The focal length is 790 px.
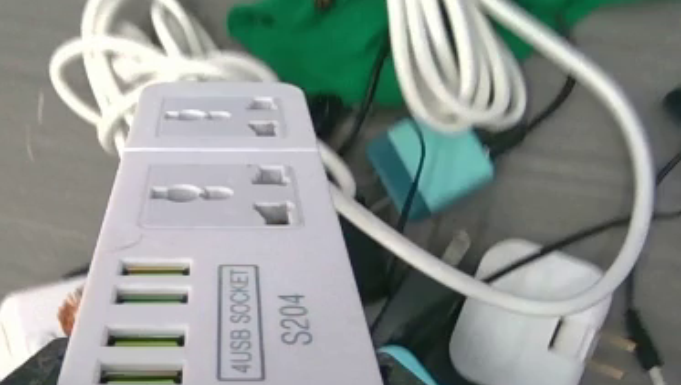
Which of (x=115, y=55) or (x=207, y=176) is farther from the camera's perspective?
(x=115, y=55)

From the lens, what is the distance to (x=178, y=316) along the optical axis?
13.1 centimetres

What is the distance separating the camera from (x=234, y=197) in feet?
0.57

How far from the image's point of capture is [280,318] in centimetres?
13.3

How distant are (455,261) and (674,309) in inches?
3.69

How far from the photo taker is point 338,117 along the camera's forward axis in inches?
15.45

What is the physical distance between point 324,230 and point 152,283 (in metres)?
0.04

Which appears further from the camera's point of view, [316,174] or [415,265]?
[415,265]

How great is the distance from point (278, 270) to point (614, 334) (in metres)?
0.25

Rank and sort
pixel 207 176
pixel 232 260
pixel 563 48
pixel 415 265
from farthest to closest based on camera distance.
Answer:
pixel 563 48
pixel 415 265
pixel 207 176
pixel 232 260

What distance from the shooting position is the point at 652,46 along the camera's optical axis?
372 millimetres

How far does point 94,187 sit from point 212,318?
1.019ft

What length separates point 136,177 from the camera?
181 mm

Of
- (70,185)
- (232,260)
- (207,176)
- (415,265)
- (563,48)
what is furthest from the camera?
(70,185)

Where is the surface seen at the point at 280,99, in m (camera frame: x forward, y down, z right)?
(0.233, -0.027, -0.018)

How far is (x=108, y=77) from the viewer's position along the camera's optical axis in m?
0.36

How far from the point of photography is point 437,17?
35.0cm

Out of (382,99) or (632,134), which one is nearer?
(632,134)

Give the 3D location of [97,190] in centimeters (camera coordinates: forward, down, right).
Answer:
(41.9, -0.1, -13.2)

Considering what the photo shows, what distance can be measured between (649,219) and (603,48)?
0.266 ft

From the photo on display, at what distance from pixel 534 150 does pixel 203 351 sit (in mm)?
278

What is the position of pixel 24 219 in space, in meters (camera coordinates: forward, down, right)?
(0.426, 0.015, -0.177)

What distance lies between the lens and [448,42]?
35.3 centimetres
